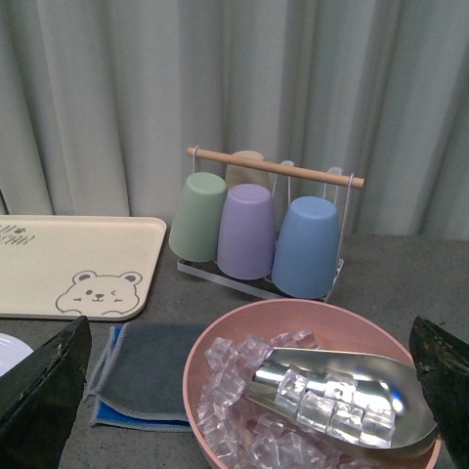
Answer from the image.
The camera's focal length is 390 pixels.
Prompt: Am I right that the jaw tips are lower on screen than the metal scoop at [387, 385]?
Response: no

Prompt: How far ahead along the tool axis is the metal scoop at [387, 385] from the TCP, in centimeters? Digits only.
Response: 13.2

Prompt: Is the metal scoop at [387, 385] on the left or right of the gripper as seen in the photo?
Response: right

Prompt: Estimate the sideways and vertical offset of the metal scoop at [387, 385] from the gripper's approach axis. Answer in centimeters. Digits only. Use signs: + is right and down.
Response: [13.2, 18.4]

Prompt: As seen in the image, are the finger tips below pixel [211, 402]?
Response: no

